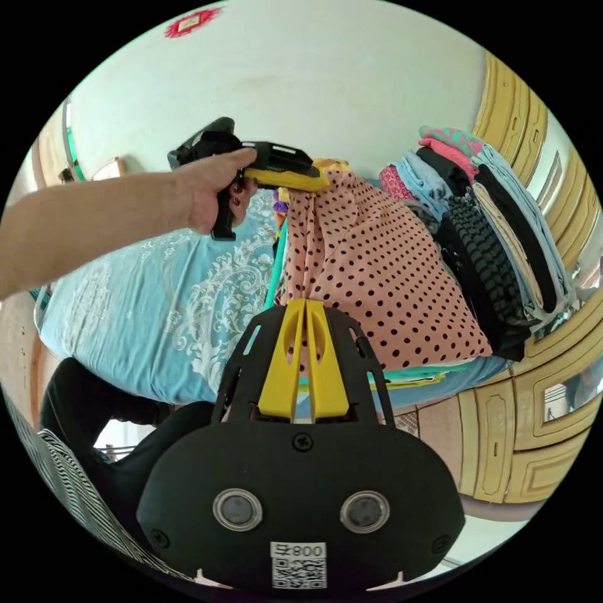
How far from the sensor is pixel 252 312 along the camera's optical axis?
432 millimetres

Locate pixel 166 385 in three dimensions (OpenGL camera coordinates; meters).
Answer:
(-0.321, -0.190, -0.325)

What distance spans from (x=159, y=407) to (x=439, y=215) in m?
1.721

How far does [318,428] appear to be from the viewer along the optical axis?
4.9 centimetres

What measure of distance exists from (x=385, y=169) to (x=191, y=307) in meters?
1.100

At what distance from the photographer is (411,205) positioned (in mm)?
579

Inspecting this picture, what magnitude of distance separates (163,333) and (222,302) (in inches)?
7.34

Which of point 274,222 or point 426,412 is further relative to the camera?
point 426,412

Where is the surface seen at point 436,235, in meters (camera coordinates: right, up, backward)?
(0.564, 0.297, -0.567)

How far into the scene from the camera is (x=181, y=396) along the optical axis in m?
0.329

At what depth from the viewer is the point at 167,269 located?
1.643 ft

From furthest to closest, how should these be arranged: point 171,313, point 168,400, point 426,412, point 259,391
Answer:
point 426,412, point 171,313, point 168,400, point 259,391

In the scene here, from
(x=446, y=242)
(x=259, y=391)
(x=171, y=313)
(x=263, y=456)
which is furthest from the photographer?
(x=446, y=242)

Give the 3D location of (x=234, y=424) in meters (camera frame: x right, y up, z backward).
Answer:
(-0.022, -0.039, -0.048)

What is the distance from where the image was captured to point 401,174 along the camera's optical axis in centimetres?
60.1

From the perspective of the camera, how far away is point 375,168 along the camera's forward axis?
873 mm

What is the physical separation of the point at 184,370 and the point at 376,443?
1.424ft

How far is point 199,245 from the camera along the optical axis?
1.814ft

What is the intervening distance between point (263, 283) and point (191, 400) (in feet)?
1.163

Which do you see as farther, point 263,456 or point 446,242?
point 446,242

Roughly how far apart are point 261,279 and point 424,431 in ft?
4.433

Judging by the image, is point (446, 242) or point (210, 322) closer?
point (210, 322)

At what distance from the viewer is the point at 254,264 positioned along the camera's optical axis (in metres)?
0.510
